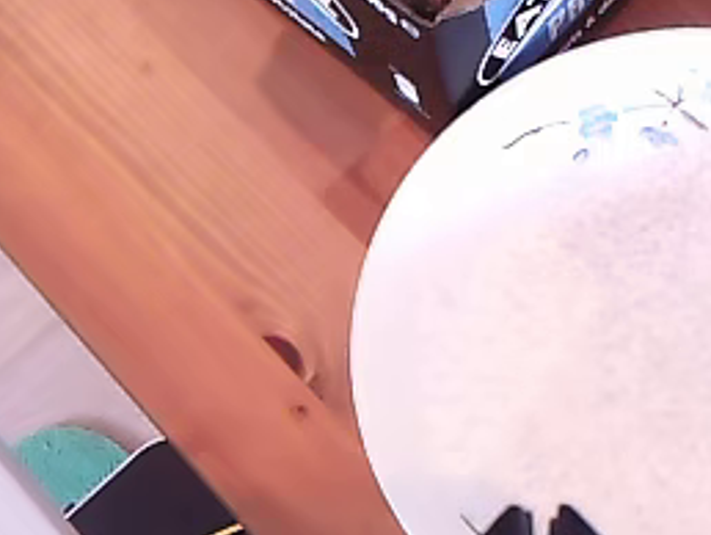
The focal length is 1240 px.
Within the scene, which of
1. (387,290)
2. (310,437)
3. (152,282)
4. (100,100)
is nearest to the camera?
(387,290)

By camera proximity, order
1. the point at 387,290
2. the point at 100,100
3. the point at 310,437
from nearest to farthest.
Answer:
the point at 387,290
the point at 310,437
the point at 100,100

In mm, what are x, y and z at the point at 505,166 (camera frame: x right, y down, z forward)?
(46, -31, 385)

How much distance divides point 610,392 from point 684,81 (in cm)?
10.0

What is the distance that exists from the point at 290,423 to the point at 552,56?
0.140 metres

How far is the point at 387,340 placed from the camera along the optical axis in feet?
1.197

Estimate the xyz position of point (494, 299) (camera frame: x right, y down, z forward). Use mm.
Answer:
(43, 10, 383)

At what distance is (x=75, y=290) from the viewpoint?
426 mm

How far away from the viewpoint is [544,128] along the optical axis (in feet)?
1.262

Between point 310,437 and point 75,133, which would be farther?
point 75,133

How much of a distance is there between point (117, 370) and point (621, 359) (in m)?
0.161

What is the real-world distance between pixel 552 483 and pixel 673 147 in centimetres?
11.4

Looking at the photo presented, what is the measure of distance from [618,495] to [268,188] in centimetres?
15.6

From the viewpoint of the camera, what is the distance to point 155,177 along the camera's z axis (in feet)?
1.427

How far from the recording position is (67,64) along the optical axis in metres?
0.458

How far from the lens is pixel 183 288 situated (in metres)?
0.419

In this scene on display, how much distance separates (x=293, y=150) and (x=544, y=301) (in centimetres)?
10.5

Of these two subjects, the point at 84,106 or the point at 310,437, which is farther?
the point at 84,106

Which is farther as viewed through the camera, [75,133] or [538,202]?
[75,133]

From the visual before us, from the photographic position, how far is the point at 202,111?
1.446ft

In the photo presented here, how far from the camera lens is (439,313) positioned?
1.235 feet

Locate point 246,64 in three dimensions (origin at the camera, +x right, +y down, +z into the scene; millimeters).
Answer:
(-37, -70, 444)

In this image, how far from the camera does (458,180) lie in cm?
37.8
